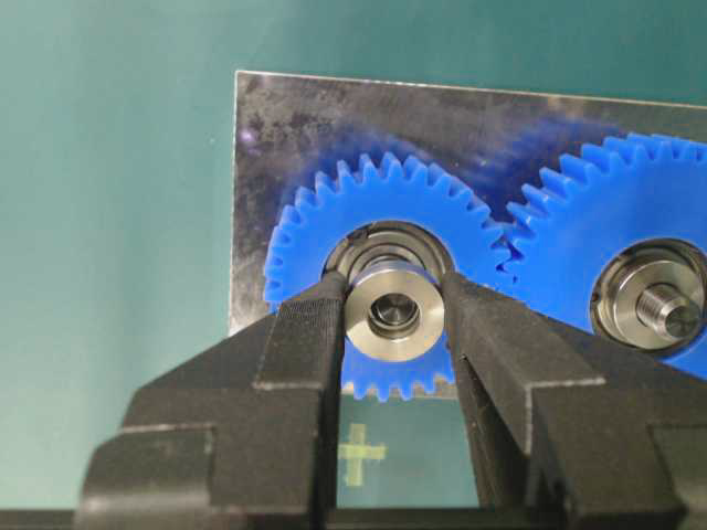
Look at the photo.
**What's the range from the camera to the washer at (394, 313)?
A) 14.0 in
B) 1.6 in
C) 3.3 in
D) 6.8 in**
D)

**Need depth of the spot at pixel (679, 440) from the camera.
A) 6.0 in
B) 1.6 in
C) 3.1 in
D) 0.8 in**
C)

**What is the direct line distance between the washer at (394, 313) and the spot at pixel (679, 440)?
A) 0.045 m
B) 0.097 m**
B)

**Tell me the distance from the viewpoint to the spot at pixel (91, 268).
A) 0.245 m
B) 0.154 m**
A)

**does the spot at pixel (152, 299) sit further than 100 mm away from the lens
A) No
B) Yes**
B)

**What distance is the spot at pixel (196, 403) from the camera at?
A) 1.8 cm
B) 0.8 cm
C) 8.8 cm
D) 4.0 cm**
C)

